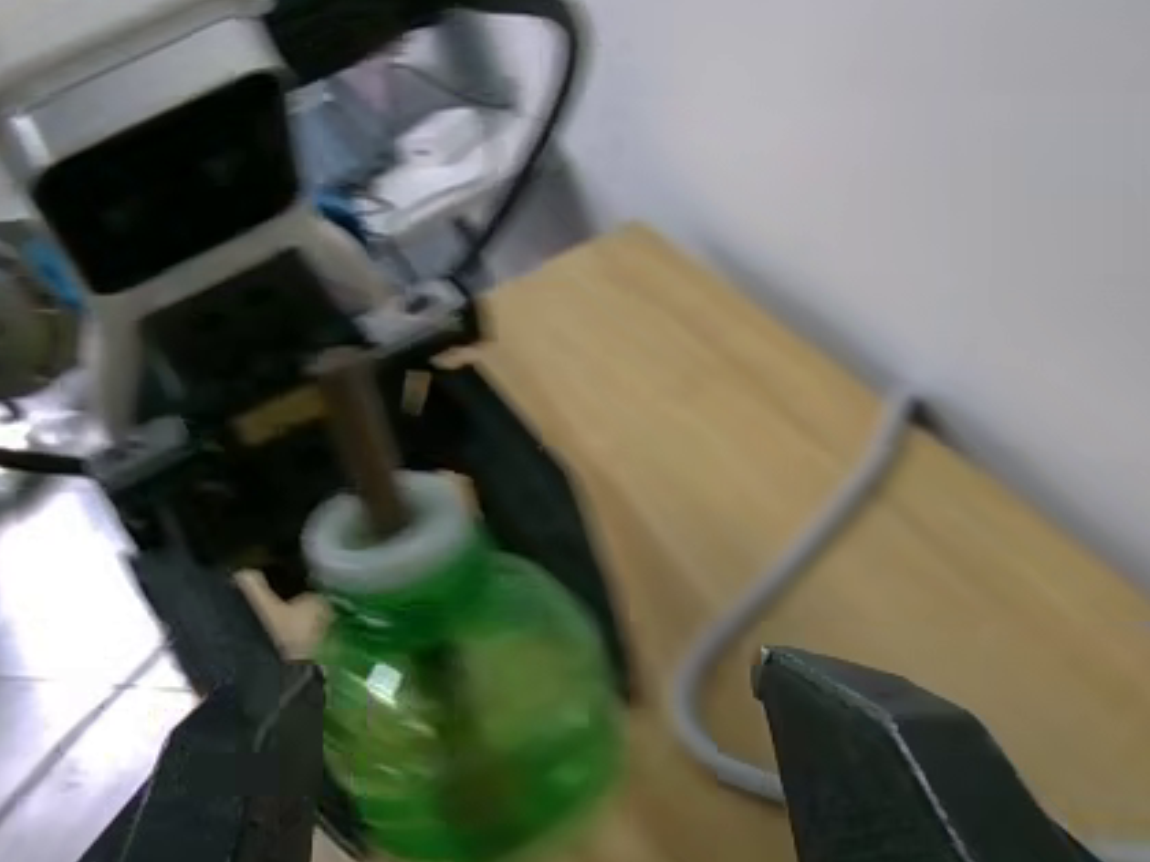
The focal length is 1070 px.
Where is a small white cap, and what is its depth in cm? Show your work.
Location: (349, 562)
Endpoints: (307, 564), (467, 508)
Span in pixels = √((467 - 307)² + (564 - 508)²) = 170 px
Real span ≈ 2.2 cm
Distance from the camera = focal length · real span / span in pixels = 1070 · 2.2 / 170 = 13.8 cm
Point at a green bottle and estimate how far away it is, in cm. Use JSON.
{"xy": [475, 740], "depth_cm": 13.9}
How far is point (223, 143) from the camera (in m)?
0.15
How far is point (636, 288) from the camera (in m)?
0.56
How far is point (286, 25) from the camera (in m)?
0.17
